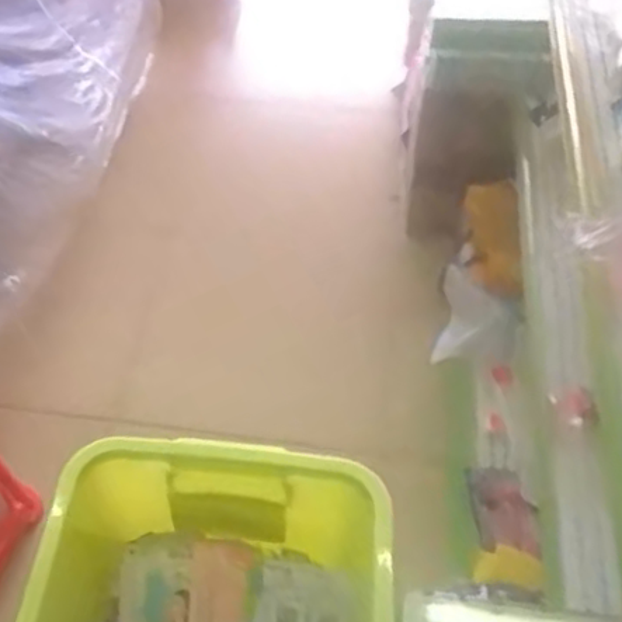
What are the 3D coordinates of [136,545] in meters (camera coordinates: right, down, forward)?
(-0.219, 0.293, 0.994)

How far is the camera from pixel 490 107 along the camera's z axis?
195.4 cm

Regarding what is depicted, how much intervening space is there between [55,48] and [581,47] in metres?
1.287

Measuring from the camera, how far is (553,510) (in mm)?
1262

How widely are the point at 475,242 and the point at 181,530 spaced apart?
3.732ft

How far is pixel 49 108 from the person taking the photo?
1.970m

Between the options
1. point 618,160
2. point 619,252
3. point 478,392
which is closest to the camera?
point 619,252

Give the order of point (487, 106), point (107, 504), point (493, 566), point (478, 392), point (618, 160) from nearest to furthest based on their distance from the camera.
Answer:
point (107, 504) → point (618, 160) → point (493, 566) → point (478, 392) → point (487, 106)

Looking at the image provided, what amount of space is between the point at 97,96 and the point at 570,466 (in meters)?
1.540

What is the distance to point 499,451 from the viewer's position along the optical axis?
1645mm

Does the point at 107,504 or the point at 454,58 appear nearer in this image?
the point at 107,504

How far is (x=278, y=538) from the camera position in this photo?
3.373 feet

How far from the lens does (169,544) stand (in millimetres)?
996

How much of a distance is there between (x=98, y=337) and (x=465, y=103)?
3.453ft

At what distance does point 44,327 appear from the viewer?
1831 millimetres

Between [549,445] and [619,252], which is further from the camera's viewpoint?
[549,445]

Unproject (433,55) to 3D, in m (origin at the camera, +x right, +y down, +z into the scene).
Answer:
(0.283, -0.601, 1.910)

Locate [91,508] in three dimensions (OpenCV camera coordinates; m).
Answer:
(-0.266, 0.241, 0.957)

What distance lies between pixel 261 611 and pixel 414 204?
145.8cm

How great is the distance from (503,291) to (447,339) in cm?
15.4

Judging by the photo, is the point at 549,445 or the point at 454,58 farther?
the point at 454,58

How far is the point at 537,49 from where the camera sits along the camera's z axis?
1.792 meters

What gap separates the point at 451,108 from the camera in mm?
2013
